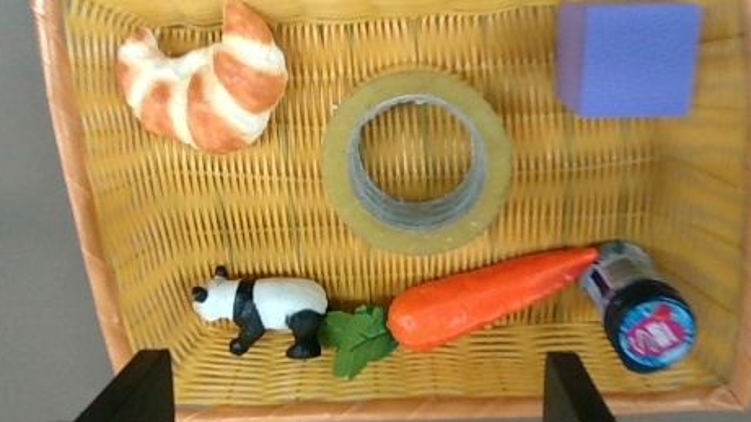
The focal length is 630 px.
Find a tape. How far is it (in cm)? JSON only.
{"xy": [401, 225], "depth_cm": 37.8}
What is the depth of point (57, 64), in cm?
35.1
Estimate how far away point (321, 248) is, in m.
0.431
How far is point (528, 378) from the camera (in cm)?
40.6
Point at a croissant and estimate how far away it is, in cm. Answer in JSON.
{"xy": [209, 98], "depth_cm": 36.0}
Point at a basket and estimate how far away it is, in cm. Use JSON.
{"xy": [680, 184], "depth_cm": 40.2}
